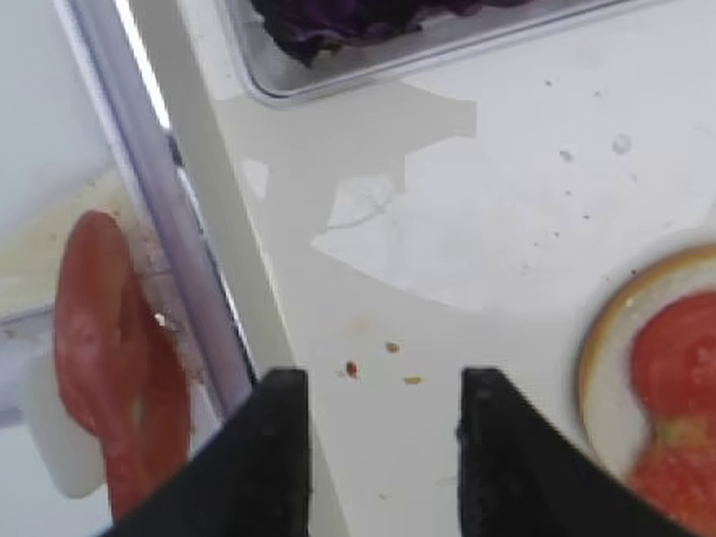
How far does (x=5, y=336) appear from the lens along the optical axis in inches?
9.96

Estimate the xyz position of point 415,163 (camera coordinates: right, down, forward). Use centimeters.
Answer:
(1.7, -3.2, 23.9)

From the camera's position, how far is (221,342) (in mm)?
252

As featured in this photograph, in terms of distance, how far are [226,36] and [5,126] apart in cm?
6.9

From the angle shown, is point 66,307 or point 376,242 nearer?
point 66,307

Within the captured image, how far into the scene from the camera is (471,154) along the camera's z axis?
0.785 feet

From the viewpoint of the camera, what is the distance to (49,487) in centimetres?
27.1

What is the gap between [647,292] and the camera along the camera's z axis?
0.246m

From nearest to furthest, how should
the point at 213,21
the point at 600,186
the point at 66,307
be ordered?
1. the point at 66,307
2. the point at 213,21
3. the point at 600,186

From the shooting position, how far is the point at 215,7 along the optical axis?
22.2 cm

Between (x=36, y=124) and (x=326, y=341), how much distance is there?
109 millimetres

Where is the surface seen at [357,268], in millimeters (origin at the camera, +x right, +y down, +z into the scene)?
(0, 0, 250)

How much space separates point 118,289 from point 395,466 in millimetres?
117

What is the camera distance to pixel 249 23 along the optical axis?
0.224 m

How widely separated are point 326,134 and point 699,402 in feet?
0.468

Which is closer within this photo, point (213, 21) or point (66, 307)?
point (66, 307)

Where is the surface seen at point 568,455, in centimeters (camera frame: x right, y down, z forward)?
(2.4, 2.1, 9.0)

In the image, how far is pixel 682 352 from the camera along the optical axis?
0.243m

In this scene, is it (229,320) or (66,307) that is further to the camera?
(229,320)

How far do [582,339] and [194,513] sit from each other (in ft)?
0.668

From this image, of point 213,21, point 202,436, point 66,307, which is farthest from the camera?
point 202,436

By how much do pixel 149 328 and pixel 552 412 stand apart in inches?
5.35

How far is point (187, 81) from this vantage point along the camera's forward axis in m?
0.228
